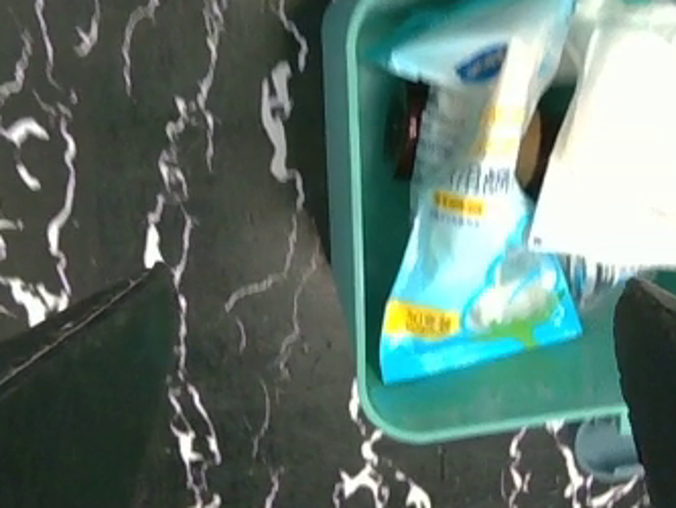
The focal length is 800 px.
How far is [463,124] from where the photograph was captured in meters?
0.31

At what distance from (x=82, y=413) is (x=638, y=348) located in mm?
85

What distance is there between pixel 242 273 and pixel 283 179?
4.9 centimetres

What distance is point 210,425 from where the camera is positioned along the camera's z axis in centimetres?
40.8

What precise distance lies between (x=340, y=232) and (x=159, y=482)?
0.18m

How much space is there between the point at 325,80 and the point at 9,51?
0.13m

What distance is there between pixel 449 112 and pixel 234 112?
103 mm

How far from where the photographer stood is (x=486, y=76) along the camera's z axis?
28.8 centimetres

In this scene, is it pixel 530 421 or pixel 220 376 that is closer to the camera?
pixel 530 421

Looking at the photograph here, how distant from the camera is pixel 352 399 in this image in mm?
412

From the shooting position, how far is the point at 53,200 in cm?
36.2

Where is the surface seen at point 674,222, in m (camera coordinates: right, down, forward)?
(0.126, -0.012, 0.290)

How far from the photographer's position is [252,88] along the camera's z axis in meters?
0.36

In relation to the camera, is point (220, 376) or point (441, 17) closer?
point (441, 17)

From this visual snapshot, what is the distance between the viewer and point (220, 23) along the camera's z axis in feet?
1.13

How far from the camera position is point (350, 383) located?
409mm

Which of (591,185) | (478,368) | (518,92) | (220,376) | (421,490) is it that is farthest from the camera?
(421,490)

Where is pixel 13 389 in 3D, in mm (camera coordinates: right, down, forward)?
(-36, 15, 93)

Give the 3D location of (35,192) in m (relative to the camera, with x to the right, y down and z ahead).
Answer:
(-0.133, -0.028, 0.360)

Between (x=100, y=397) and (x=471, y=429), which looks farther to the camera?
(x=471, y=429)

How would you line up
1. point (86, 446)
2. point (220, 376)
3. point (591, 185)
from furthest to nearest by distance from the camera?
1. point (220, 376)
2. point (591, 185)
3. point (86, 446)

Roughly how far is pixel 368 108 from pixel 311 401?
15.0 cm

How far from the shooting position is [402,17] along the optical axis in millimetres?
304
